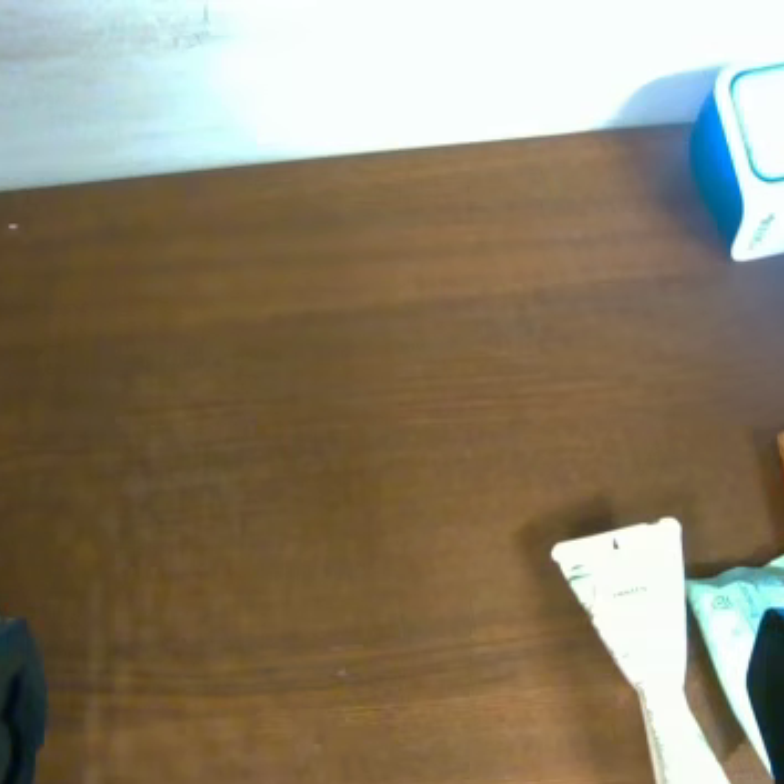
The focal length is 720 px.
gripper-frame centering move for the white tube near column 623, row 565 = right by 5.3 inches / down by 8.3 inches
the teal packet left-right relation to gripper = right
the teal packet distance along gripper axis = 10.4 inches
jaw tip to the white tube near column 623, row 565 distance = 14.7 inches
